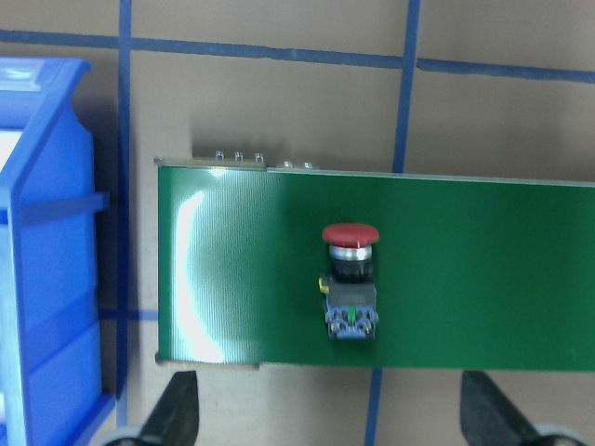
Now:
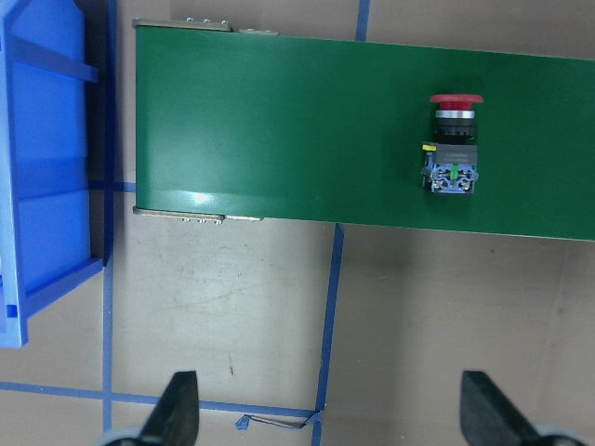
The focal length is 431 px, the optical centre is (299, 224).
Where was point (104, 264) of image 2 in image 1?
[117, 398]
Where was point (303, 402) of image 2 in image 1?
out of view
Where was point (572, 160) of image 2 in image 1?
out of view
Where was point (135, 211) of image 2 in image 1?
[158, 359]
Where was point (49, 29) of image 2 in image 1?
[58, 171]
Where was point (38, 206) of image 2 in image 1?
[48, 372]
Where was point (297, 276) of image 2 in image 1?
[331, 405]
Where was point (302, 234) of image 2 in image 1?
hidden
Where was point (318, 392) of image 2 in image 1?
out of view
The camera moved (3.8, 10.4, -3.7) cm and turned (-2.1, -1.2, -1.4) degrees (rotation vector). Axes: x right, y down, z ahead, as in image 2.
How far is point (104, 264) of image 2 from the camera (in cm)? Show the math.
In image 1: (117, 398)
Lens distortion: small
Corrected for the turn = (117, 398) rotated by (2.1, 1.2, 1.4) degrees = (126, 374)
Parallax in y = 374 − 264 = 110 px
Pixels from centre = 374 − 224 = 150 px
Depth = (focal length × move down − pixels from centre × move ahead) ÷ parallax = (431 × 10.4 − 150 × (-3.7)) ÷ 110 = (4482.4 − (-555)) ÷ 110 = 5037.4 ÷ 110 = 45.8 cm
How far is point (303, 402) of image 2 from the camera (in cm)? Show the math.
In image 1: out of view, so can't triangulate
Estimated depth ≈ 48.4 cm
